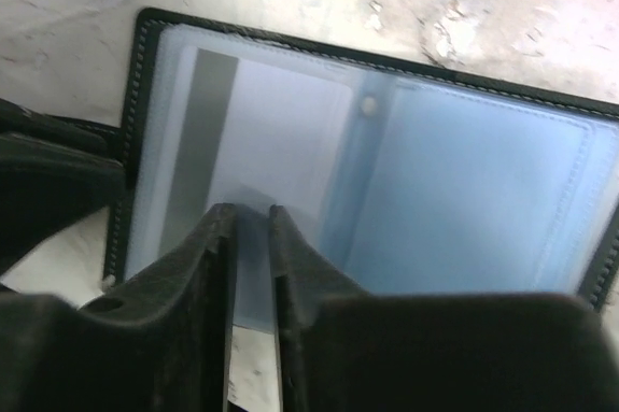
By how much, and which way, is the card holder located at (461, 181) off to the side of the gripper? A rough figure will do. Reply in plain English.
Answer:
Close to 66 mm to the right.
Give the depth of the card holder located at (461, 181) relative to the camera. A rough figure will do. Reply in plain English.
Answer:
Roughly 146 mm.
